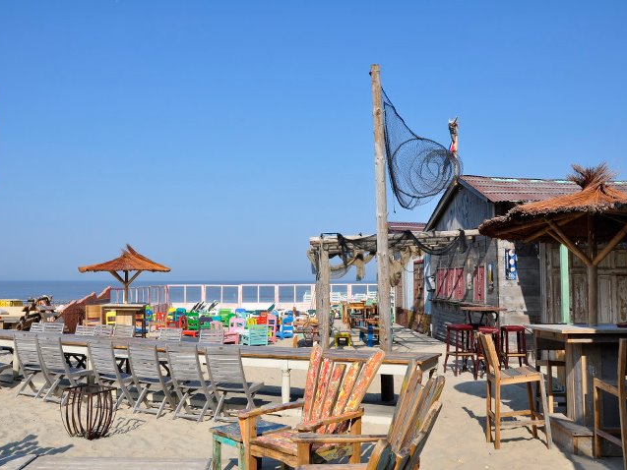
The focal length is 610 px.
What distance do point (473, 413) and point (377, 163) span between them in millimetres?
4041

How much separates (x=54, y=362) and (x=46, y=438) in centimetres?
196

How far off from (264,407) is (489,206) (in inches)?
342

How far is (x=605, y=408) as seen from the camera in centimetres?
535

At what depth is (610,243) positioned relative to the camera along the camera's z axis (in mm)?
5878

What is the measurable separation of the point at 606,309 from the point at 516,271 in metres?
1.63

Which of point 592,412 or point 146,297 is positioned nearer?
point 592,412

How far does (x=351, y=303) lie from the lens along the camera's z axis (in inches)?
818

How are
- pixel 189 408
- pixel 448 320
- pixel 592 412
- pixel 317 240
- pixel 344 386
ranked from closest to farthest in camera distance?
pixel 344 386 → pixel 592 412 → pixel 189 408 → pixel 317 240 → pixel 448 320

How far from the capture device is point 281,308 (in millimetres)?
26035

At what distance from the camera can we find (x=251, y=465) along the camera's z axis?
13.6 ft

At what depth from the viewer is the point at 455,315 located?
46.6 feet

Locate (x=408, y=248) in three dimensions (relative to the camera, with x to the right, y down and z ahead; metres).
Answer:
(2.13, 0.30, 13.58)

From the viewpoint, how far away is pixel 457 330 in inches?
372

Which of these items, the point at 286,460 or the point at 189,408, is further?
the point at 189,408

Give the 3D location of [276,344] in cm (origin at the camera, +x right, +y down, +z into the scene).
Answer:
(-89, 260, 1432)

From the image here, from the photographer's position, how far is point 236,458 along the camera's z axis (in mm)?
5270

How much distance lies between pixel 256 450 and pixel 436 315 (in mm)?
12486

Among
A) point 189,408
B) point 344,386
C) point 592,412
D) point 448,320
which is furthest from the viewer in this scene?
point 448,320

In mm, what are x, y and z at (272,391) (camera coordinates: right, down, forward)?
(-544, 2066, 7965)

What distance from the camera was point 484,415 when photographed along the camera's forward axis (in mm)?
6690

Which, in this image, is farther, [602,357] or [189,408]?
[189,408]

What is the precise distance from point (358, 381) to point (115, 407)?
3.66 meters
